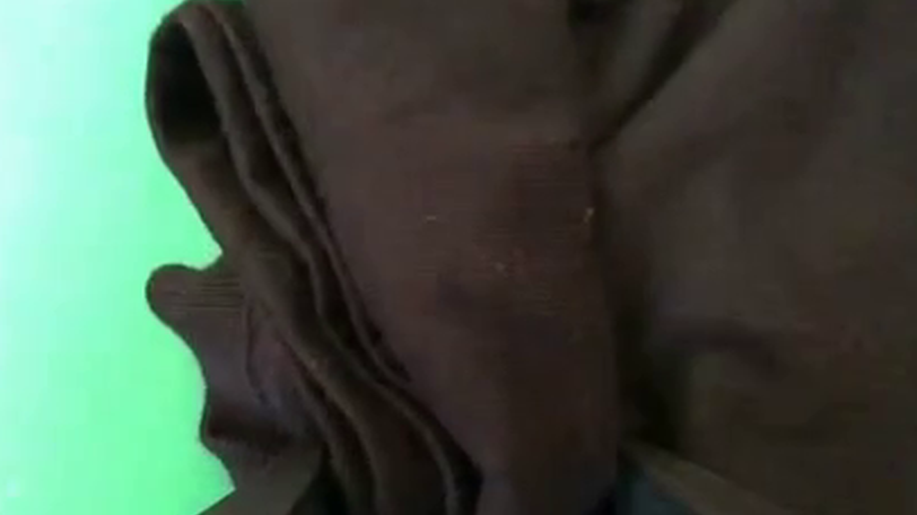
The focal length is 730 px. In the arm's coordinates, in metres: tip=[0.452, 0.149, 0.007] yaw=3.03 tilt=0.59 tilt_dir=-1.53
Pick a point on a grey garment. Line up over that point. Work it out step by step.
Grey garment: at (859, 238)
Where the gripper would land: (471, 487)
Error right in the image ≈ 0.063 m
Error up in the image ≈ 0.040 m
Image right, in the arm's axes = (cos(yaw), sin(yaw)) = (cos(3.03), sin(3.03)) = (-0.994, 0.111)
Image up, in the arm's axes = (-sin(yaw), cos(yaw)) = (-0.111, -0.994)
Move = error right * image right + error up * image up = 0.063 * (-0.994, 0.111) + 0.040 * (-0.111, -0.994) = (-0.067, -0.033) m
New position = tip + move = (0.452, 0.149) + (-0.067, -0.033) = (0.385, 0.116) m
Distance to move = sqrt((-0.067)^2 + (-0.033)^2) = 0.075 m
Lined up already (within 0.02 m)? 0.075 >= 0.02, so no
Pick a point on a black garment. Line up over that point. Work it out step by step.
Black garment: at (694, 204)
Where the gripper would land: (471, 487)
Error right in the image ≈ 0.036 m
Error up in the image ≈ 0.045 m
Image right, in the arm's axes = (cos(yaw), sin(yaw)) = (cos(3.03), sin(3.03)) = (-0.994, 0.111)
Image up, in the arm's axes = (-sin(yaw), cos(yaw)) = (-0.111, -0.994)
Move = error right * image right + error up * image up = 0.036 * (-0.994, 0.111) + 0.045 * (-0.111, -0.994) = (-0.041, -0.041) m
New position = tip + move = (0.452, 0.149) + (-0.041, -0.041) = (0.411, 0.108) m
Distance to move = sqrt((-0.041)^2 + (-0.041)^2) = 0.058 m
Lined up already (within 0.02 m)? 0.058 >= 0.02, so no
